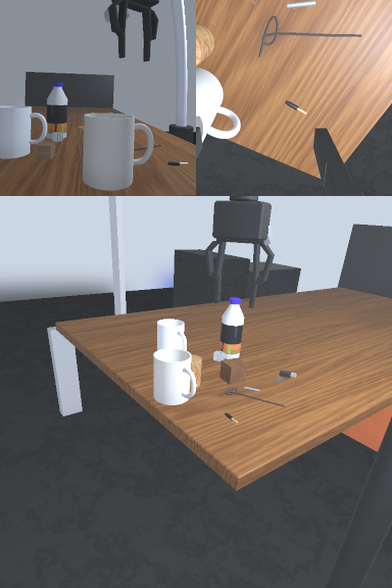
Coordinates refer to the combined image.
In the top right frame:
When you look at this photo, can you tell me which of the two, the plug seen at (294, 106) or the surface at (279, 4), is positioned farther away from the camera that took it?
The plug seen at (294, 106) is more distant.

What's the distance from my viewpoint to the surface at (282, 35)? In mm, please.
The camera is 316 millimetres from the surface at (282, 35).

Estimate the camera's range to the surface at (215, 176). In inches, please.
Looks like 55 inches.

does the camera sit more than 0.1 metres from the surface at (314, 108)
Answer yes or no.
Yes.

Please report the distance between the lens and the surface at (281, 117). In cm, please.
37 centimetres or so.

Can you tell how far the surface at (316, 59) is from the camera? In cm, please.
I'd estimate 33 centimetres.

